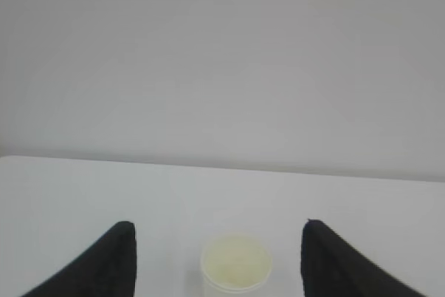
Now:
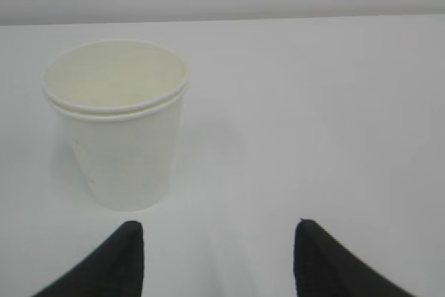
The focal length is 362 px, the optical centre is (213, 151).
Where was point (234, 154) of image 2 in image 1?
[291, 295]
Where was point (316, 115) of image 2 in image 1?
hidden
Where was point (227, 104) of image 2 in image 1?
[292, 252]
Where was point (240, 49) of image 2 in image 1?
[307, 203]
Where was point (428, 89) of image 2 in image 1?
[440, 263]
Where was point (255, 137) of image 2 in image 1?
hidden
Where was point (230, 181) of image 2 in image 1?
out of view
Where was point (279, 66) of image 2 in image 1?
[332, 224]
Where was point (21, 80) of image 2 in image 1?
[170, 212]
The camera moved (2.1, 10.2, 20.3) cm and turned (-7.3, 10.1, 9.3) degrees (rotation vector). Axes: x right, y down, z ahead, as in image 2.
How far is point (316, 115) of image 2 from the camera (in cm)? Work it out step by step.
Match in image 1: hidden, so can't triangulate
Depth by eye: about 31.3 cm
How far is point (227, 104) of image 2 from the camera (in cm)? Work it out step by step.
Match in image 1: (292, 252)
Lens distortion: small
Without the rotation = (292, 252) rotated by (7.3, -10.1, -9.3) degrees = (237, 194)
Disparity in y = 194 - 104 = 90 px
Pixels from centre = 194 - 151 = 43 px
Depth = (focal length * move down - pixels from centre * move ahead) / disparity = (362 * 10.2 - 43 * 20.3) / 90 = (3692.4 - 872.9) / 90 = 2819.5 / 90 = 31.3 cm
